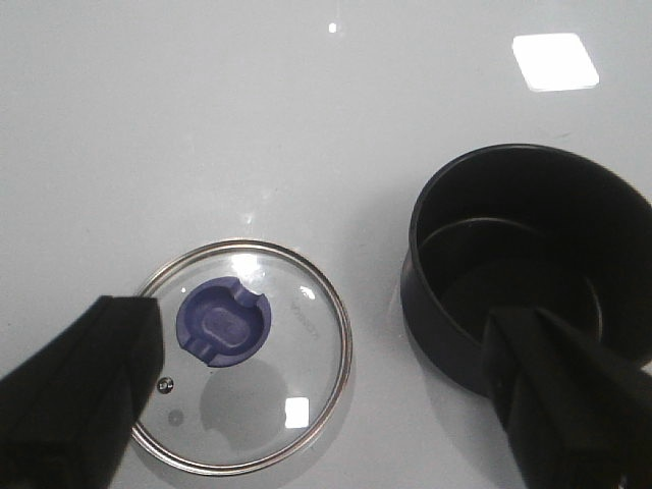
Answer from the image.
Would a 3 cm slot accommodate the purple-blue knob widthwise? Return a boolean.
Answer:
false
In this picture, how far from the camera is the purple-blue knob?
Answer:
about 32.7 cm
